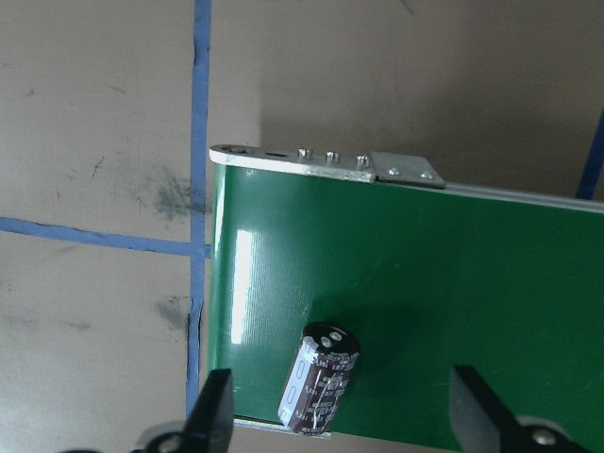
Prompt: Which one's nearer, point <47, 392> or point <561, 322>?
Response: point <561, 322>

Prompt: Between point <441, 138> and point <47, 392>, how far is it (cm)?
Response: 36.7 cm

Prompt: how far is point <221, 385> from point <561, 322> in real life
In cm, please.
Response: 17.8 cm

